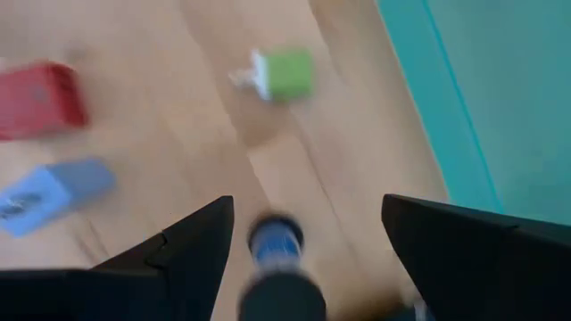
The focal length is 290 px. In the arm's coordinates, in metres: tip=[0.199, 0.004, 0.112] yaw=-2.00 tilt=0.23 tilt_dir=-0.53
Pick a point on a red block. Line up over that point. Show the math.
Red block: pixel (40, 99)
Going straight down, the gripper lands at: (293, 161)
Offset right in the picture ≈ -0.176 m
Offset up in the picture ≈ 0.048 m
Picture right, in the arm's axes = (cos(yaw), sin(yaw)) = (cos(-2.00), sin(-2.00)) = (-0.416, -0.909)
Picture up, in the arm's axes = (-sin(yaw), cos(yaw)) = (0.909, -0.416)
Move = offset right × picture right + offset up × picture up = -0.176 × (-0.416, -0.909) + 0.048 × (0.909, -0.416) = (0.117, 0.140) m
New position = tip + move = (0.199, 0.004) + (0.117, 0.140) = (0.316, 0.144) m
Distance to move = √(0.117² + 0.140²) = 0.182 m
Lined up to begin with (within 0.02 m)? 0.182 ≥ 0.02, so no
